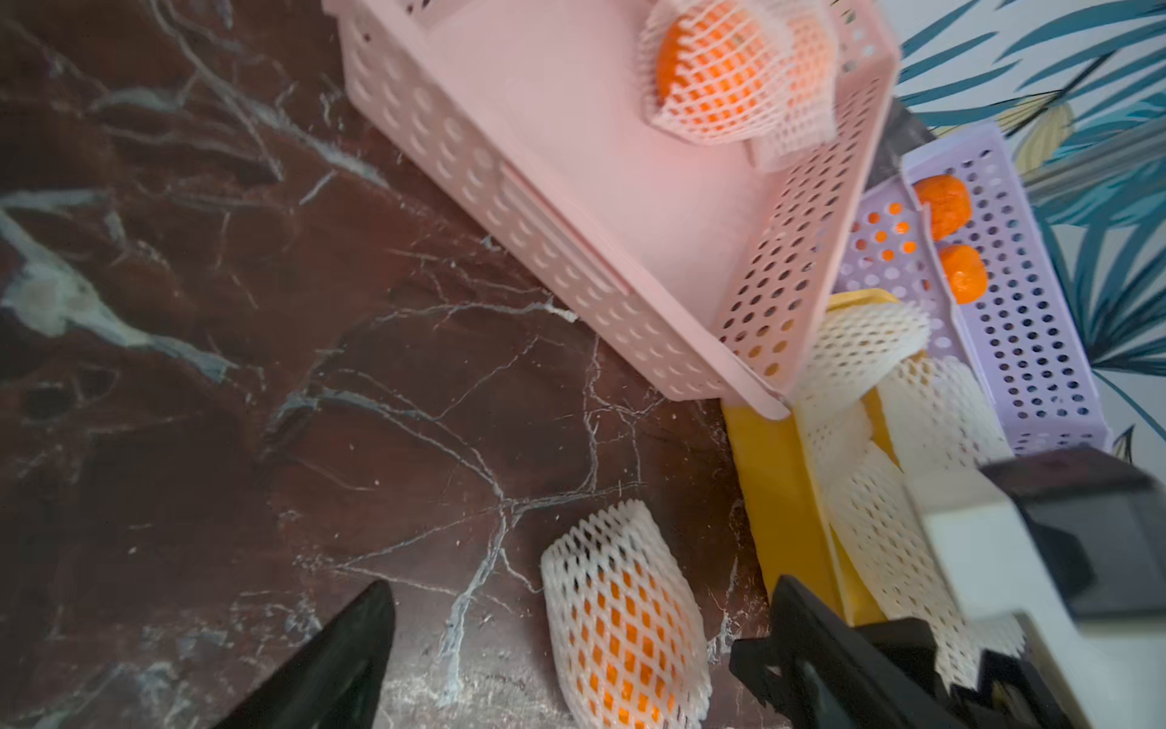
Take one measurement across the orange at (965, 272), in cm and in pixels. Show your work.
Real span ≈ 5.8 cm
Endpoints: (955, 245), (976, 299)
Span in pixels = sqrt((976 - 955)^2 + (299 - 245)^2) = 58 px
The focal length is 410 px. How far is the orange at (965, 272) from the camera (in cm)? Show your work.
Depth = focal length * real span / span in pixels = 410 * 5.8 / 58 = 41.0 cm
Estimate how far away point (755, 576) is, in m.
0.276
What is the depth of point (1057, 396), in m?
0.449
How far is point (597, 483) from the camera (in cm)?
23.2
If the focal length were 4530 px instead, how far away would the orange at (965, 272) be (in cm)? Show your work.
Depth = focal length * real span / span in pixels = 4530 * 5.8 / 58 = 453.0 cm
